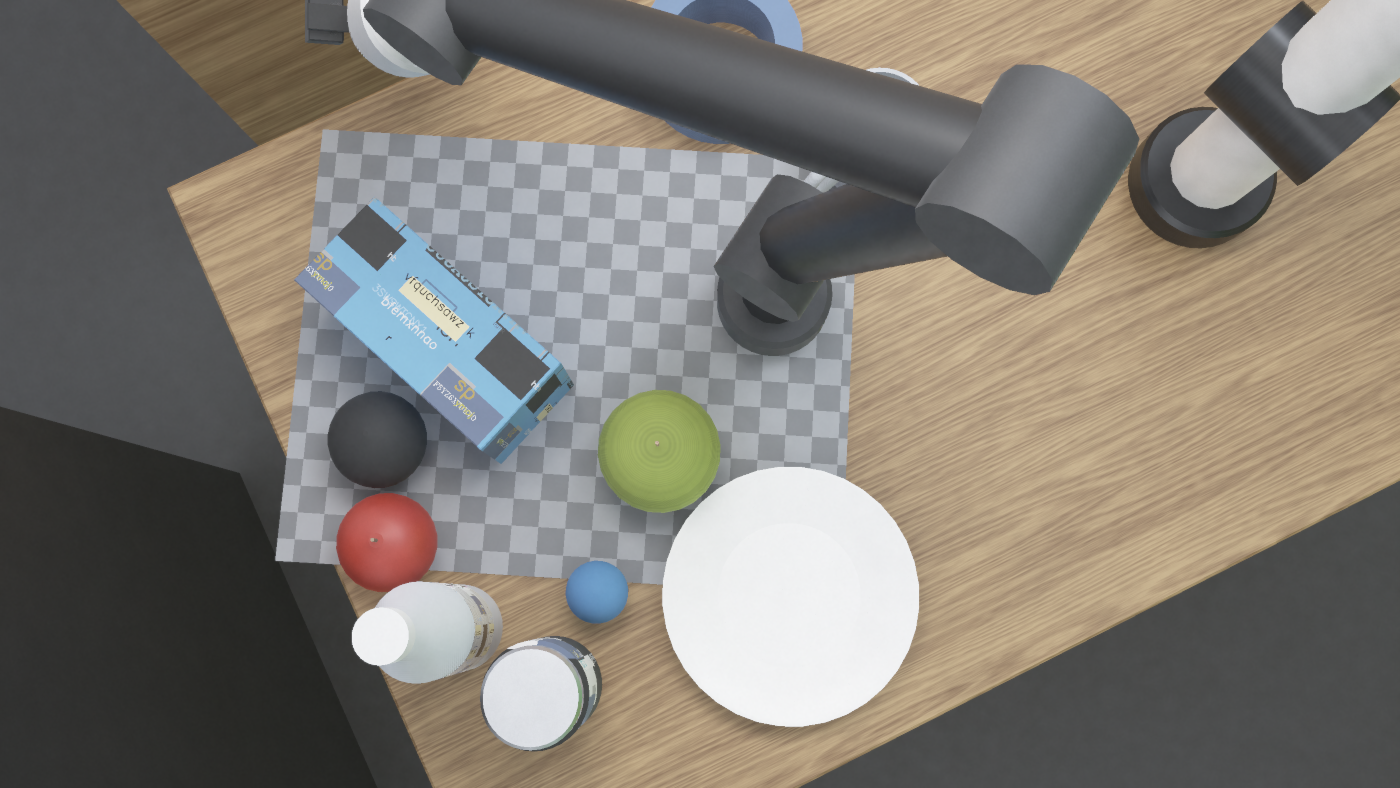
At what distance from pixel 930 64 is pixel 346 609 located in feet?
4.035

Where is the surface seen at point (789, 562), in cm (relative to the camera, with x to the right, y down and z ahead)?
(6.3, 11.8, 92.1)

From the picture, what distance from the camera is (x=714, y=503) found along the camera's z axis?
91.3cm

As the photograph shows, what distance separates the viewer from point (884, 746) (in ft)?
5.990

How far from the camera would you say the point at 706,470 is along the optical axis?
875mm

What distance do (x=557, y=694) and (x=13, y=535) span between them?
0.633 m

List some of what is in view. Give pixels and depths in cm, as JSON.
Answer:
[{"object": "ball", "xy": [377, 439], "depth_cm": 87.3}]

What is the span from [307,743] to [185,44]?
0.849 m

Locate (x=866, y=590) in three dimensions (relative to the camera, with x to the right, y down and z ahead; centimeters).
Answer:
(11.6, 13.7, 91.6)

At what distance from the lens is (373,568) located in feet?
2.847

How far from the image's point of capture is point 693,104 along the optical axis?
1.917ft

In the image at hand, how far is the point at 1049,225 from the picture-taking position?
0.492 meters

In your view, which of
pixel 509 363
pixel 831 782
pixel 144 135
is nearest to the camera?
pixel 509 363

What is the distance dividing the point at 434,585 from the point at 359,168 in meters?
0.348

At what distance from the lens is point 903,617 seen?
2.960 feet

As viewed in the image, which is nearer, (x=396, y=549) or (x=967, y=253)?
(x=967, y=253)

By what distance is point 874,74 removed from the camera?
0.552 metres

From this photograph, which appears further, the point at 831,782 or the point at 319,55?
the point at 831,782
